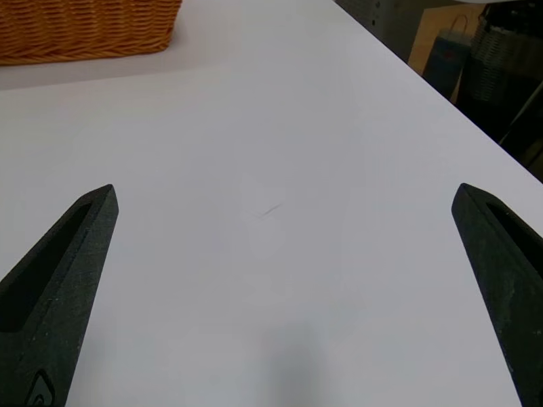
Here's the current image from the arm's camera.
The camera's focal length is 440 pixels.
**Question:** The spot at (381, 341) and the spot at (157, 66): which of them is farther from the lens?
**Answer:** spot at (157, 66)

**Question:** The spot at (308, 251) and the spot at (280, 348): which of them is farther from the lens?
**Answer:** spot at (308, 251)

**Question:** The spot at (135, 341) and the spot at (305, 263): which of them is farther from the lens?
**Answer:** spot at (305, 263)

**Question:** What depth would a depth sensor at the camera report for the spot at (89, 95) in m? Just the number.
**Answer:** 0.371

